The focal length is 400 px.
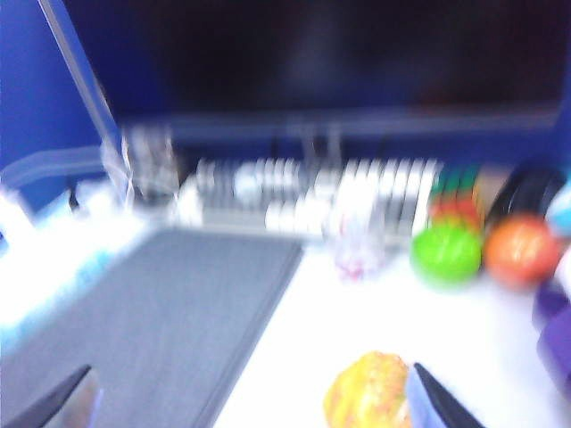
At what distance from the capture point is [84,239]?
727 mm

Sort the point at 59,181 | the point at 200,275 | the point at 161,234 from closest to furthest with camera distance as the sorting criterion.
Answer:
the point at 200,275 → the point at 161,234 → the point at 59,181

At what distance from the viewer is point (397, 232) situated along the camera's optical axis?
0.55 m

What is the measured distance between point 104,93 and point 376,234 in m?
0.47

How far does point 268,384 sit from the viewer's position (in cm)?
43.3

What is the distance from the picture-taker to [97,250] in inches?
25.62

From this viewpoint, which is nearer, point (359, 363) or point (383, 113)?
point (359, 363)

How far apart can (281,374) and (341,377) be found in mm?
135

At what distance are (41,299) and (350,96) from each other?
19.15 inches

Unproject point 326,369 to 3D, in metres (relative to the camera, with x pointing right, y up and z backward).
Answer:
(0.039, -0.168, -0.435)

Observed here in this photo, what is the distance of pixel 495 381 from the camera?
39.1cm

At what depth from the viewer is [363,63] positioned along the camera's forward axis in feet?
1.55

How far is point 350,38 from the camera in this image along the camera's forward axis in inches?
18.17

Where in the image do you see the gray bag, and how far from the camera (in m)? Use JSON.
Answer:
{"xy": [152, 320], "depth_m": 0.510}

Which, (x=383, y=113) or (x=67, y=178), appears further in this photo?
(x=67, y=178)

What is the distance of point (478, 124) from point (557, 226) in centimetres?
15.5

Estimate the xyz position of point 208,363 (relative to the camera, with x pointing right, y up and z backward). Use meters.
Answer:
(-0.089, -0.164, -0.442)

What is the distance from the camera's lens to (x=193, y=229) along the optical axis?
26.42 inches
